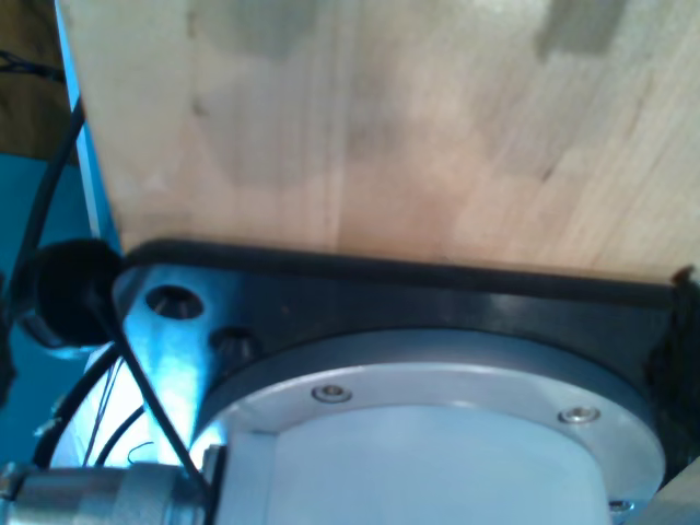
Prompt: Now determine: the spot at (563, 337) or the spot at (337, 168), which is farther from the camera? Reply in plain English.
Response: The spot at (563, 337) is deeper.

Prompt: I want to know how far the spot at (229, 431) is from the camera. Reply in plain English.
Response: That's 154 millimetres.

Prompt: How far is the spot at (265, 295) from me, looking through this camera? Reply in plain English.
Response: That's 137 millimetres.

